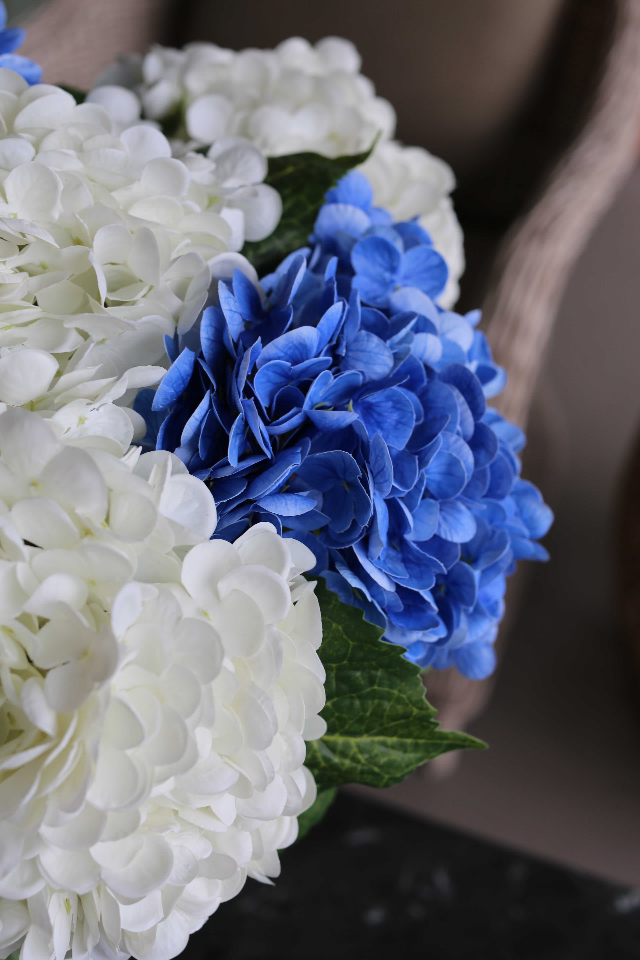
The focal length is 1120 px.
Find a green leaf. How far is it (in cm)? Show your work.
Pixel: (370, 706)
Endpoints: (320, 579), (397, 782)
Apparent size = sqrt((397 - 320)**2 + (782 - 579)**2) = 217 px
Actual size ~ 7.7 cm
Depth = focal length * actual size / apparent size = 1120 * 7.7 / 217 = 39.7 cm
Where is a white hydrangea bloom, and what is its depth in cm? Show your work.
Pixel: (289, 120)
Endpoints: (122, 60), (453, 186)
Apparent size = sqrt((453 - 122)**2 + (186 - 60)**2) = 354 px
Actual size ~ 16.0 cm
Depth = focal length * actual size / apparent size = 1120 * 16.0 / 354 = 50.6 cm
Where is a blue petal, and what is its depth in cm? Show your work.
Pixel: (328, 469)
Endpoints: (297, 474), (358, 467)
Apparent size = sqrt((358 - 297)**2 + (474 - 467)**2) = 61 px
Actual size ~ 2.0 cm
Depth = focal length * actual size / apparent size = 1120 * 2.0 / 61 = 36.7 cm
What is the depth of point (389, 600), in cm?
37.7
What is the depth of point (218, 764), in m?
0.328
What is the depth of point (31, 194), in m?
0.360
